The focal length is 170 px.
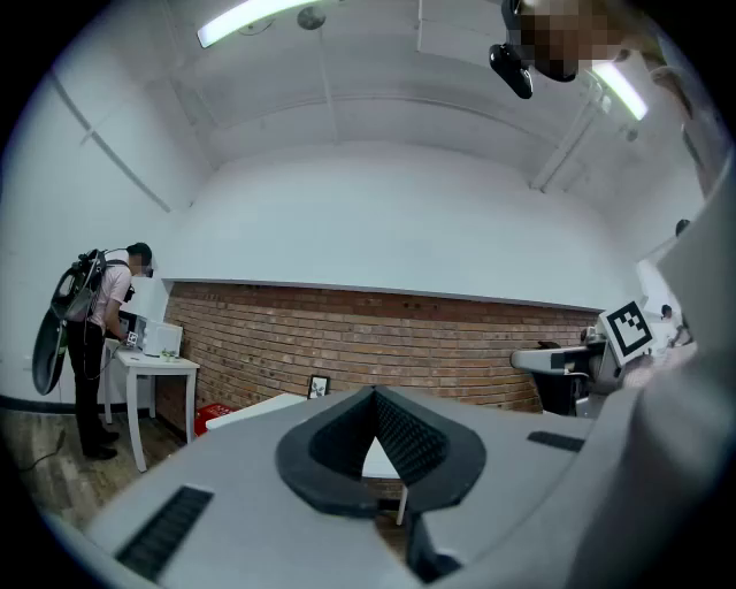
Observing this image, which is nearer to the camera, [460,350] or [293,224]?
[460,350]

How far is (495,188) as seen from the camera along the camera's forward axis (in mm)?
1216

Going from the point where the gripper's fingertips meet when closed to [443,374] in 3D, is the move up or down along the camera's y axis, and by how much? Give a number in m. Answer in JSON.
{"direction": "down", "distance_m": 0.417}

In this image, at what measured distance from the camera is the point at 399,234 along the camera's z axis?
3.556ft

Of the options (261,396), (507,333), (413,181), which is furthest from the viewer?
(413,181)

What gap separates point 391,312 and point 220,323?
1.294m

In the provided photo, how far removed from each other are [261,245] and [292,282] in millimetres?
425

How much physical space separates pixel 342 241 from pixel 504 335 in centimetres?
126.7

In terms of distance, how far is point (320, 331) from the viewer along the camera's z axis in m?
1.052

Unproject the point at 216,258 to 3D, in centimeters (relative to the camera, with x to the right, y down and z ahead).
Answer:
(-122.6, -30.6, 110.2)

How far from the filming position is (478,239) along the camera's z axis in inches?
41.62

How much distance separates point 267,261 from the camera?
1066 mm

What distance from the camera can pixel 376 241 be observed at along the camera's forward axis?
1.074m

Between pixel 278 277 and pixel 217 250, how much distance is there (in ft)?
2.374

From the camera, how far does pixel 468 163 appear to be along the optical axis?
1.316 metres

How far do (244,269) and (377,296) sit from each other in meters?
0.953

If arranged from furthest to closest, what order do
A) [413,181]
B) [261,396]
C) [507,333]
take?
[413,181]
[507,333]
[261,396]

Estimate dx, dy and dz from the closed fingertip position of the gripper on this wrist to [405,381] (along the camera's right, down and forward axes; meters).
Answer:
(0.197, 0.444, 0.832)

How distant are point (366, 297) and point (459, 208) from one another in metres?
0.965

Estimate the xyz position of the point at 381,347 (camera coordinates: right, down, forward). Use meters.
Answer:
(0.066, 0.310, 1.009)

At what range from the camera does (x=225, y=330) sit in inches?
41.94

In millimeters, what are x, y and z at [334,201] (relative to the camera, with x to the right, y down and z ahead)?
(-272, -714, 1197)

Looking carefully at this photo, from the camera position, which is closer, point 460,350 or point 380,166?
point 460,350

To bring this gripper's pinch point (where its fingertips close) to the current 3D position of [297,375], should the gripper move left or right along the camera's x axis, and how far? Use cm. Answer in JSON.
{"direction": "left", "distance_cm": 45.7}

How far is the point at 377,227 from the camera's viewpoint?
3.631 feet

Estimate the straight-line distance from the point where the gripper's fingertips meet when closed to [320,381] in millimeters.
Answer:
986
